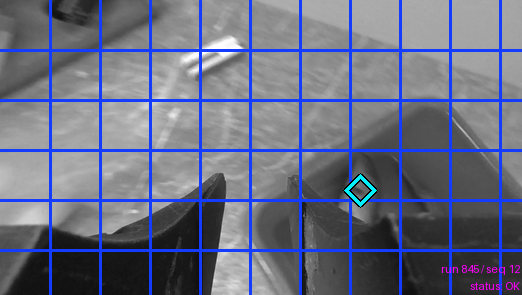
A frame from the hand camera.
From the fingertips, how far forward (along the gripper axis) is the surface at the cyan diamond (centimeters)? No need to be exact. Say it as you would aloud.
eleven centimetres

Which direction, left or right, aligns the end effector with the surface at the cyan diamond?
right

